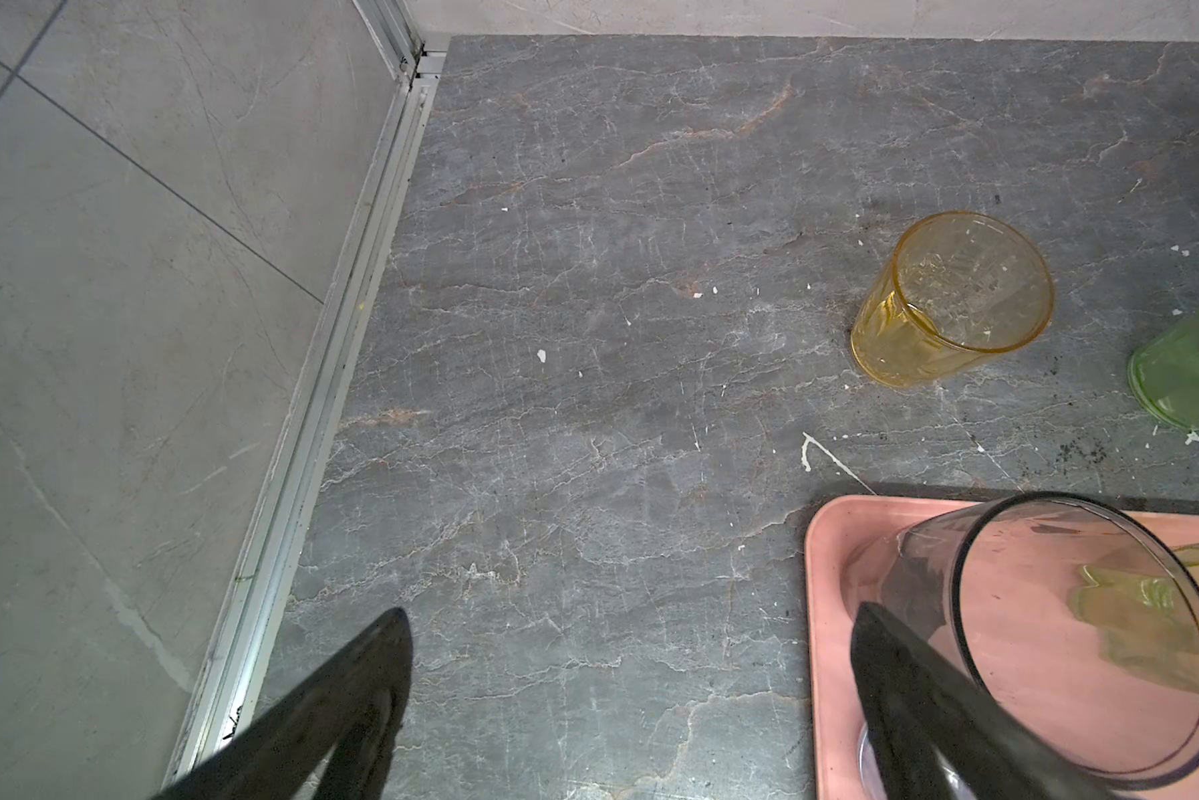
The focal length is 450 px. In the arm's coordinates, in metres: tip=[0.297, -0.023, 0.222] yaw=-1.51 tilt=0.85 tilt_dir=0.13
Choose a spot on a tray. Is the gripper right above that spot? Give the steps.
Tray: at (836, 717)
Where the gripper would land: (653, 595)
Gap right in the picture ≈ 0.106 m
Gap up in the picture ≈ -0.061 m
Picture right, in the arm's axes = (cos(yaw), sin(yaw)) = (cos(-1.51), sin(-1.51)) = (0.061, -0.998)
Picture up, in the arm's axes = (-sin(yaw), cos(yaw)) = (0.998, 0.061)
Move = gap right × picture right + gap up × picture up = 0.106 × (0.061, -0.998) + (-0.061) × (0.998, 0.061) = (-0.054, -0.110) m
Goal = tip + move = (0.297, -0.023) + (-0.054, -0.110) = (0.243, -0.133) m
Length of the move = √((-0.054)² + (-0.110)²) = 0.123 m
Lined up (within 0.02 m)? 0.123 ≥ 0.02, so no
